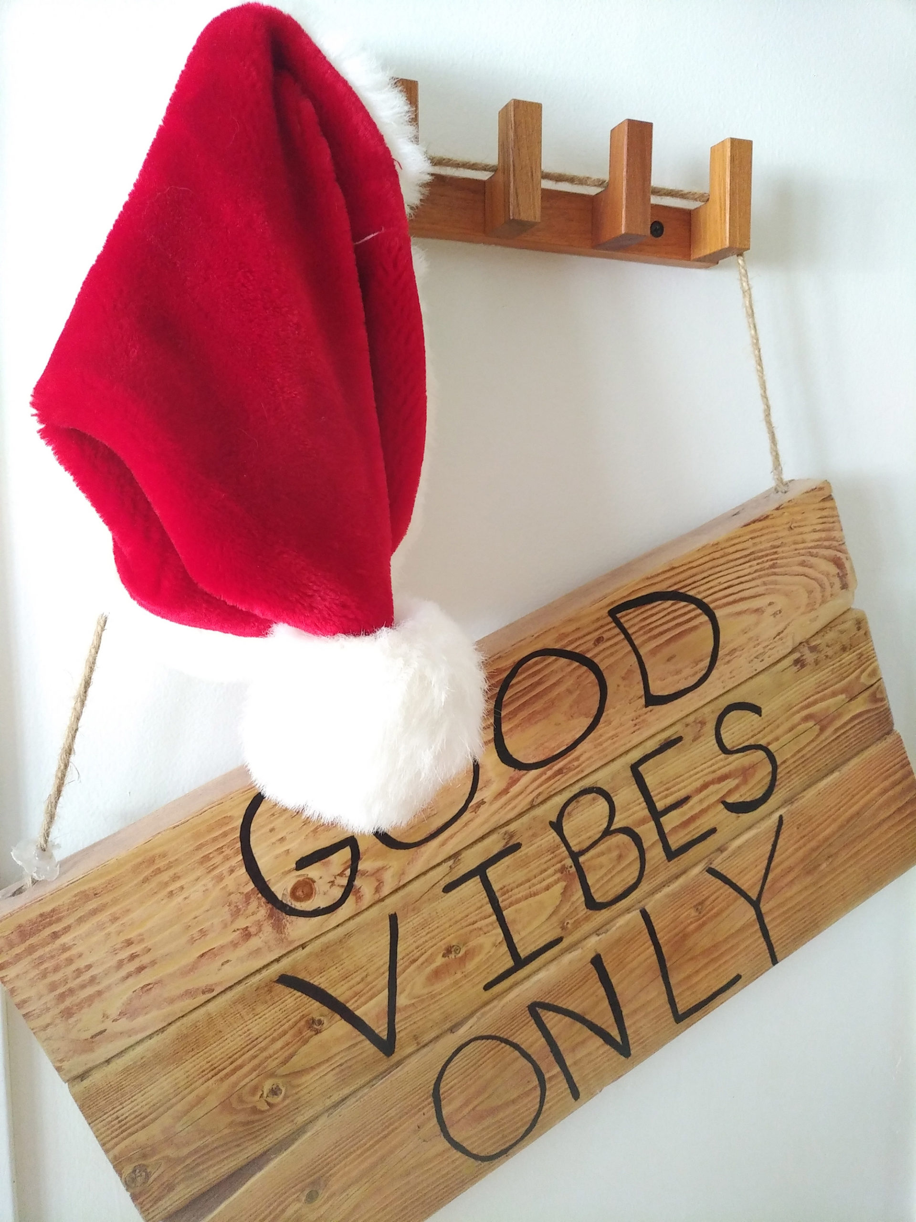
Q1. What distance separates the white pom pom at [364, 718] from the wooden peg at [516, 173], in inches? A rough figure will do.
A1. Close to 11 in.

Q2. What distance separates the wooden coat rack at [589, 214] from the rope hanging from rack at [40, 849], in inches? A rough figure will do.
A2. Close to 16 in.

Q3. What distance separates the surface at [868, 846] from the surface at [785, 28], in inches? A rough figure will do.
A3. Close to 19 in.

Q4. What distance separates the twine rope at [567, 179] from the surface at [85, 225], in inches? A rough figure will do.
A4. Close to 9 in.

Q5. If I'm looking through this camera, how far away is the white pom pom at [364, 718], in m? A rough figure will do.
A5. The depth is 0.32 m.

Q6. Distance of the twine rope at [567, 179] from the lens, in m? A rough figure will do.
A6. Looks like 0.44 m.

